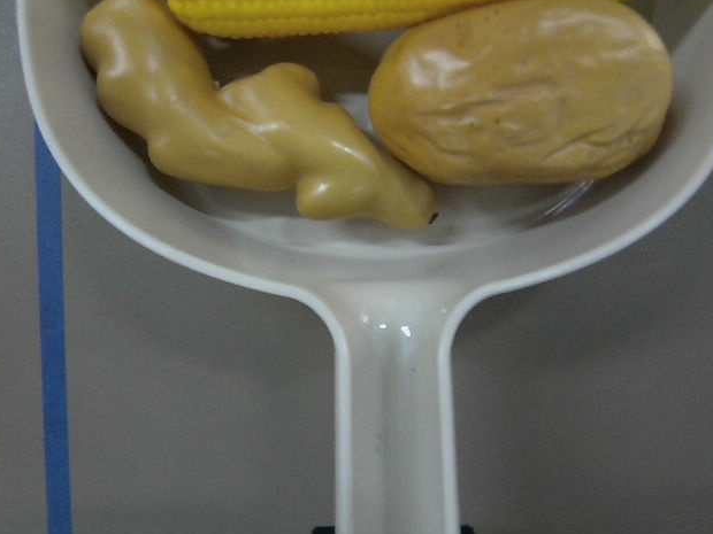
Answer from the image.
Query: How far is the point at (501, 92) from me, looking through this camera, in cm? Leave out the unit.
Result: 15.2
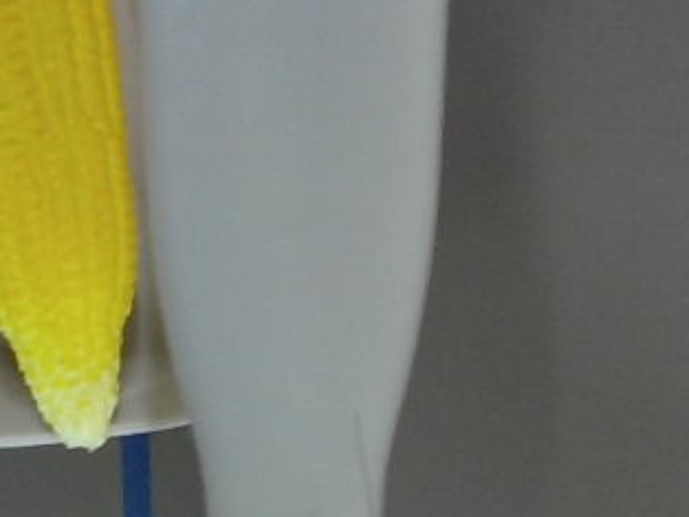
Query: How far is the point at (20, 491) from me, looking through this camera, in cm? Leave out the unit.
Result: 34.7
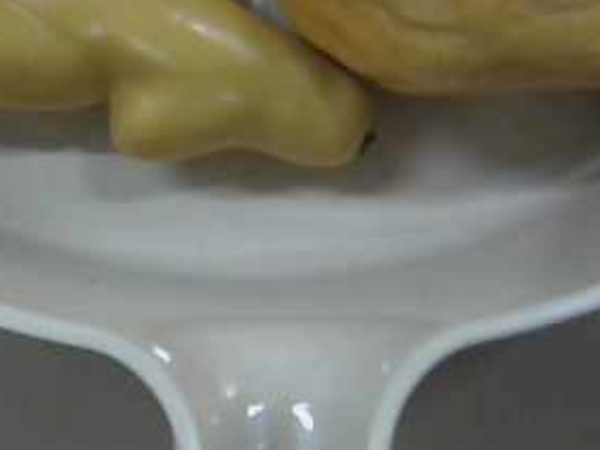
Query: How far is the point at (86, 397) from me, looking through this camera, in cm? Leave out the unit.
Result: 20.8
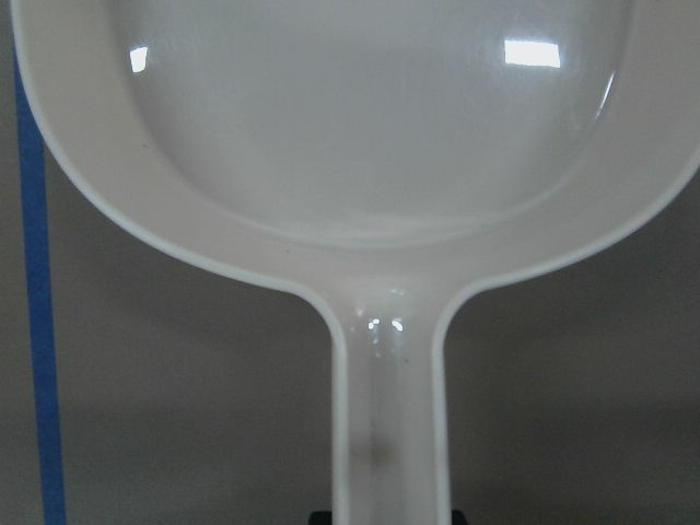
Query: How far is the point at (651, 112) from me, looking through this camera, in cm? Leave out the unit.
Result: 17.6
